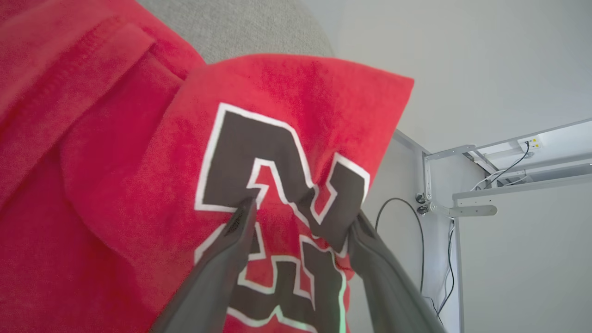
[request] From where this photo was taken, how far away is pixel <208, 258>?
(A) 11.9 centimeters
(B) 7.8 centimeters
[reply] B
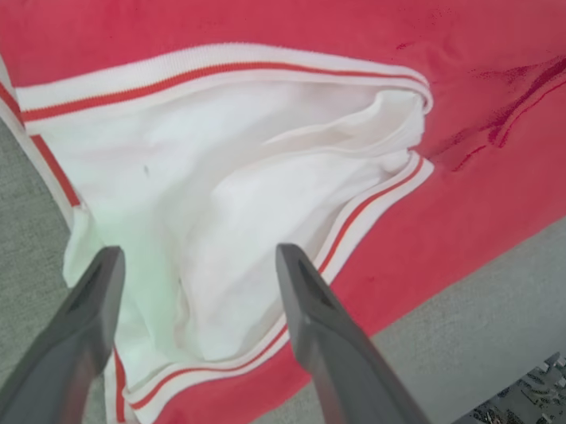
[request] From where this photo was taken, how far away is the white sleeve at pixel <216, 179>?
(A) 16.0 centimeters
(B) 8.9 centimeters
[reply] A
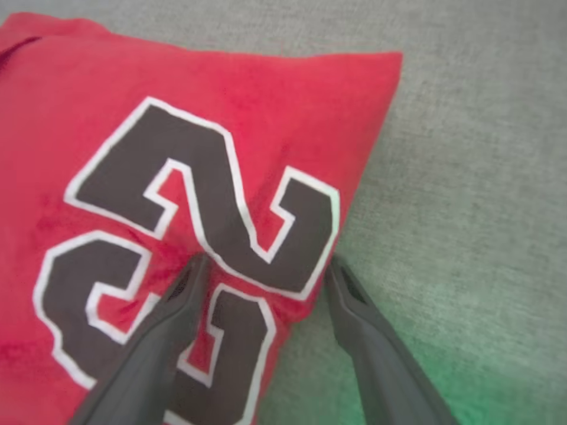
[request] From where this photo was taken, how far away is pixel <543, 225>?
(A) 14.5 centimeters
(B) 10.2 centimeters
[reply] B
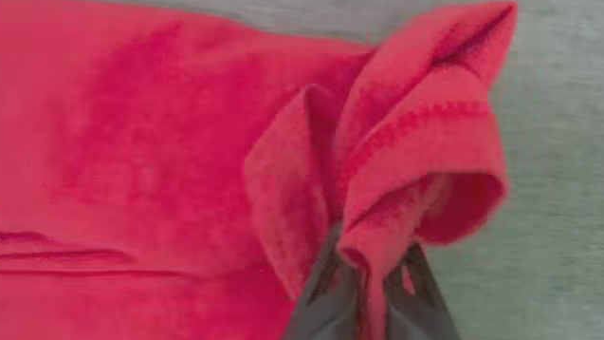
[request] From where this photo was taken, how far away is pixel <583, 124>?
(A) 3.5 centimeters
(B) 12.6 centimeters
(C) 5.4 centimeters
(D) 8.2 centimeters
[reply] B
